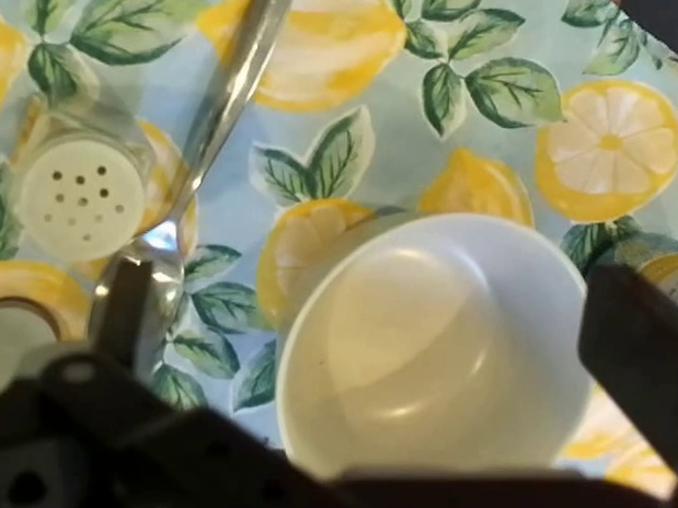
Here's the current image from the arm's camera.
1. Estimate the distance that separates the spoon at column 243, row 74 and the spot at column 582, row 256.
8 inches
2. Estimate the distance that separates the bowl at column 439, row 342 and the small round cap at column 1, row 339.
8 inches
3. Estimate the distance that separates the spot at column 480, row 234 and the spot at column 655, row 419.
8 inches
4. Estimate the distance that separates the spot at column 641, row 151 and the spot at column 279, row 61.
8 inches
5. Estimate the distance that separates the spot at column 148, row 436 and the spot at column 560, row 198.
14 inches
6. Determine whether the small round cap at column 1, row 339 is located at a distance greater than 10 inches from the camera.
yes
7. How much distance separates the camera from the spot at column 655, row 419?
6 inches
